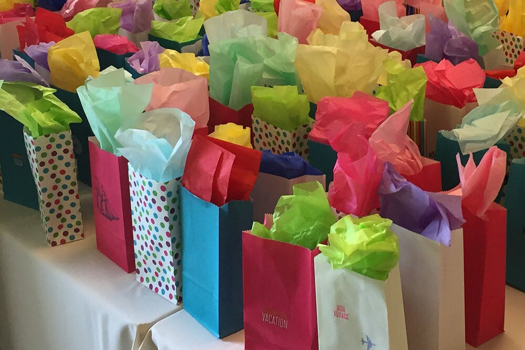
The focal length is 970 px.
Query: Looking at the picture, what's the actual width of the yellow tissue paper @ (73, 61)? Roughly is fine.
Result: 0.1 metres
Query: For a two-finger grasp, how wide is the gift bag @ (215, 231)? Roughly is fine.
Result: 0.1 metres
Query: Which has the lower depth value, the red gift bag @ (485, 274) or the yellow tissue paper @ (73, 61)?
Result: the red gift bag
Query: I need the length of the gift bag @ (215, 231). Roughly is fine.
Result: 0.3 metres
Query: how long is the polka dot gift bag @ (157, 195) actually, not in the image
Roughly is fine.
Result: 0.3 metres
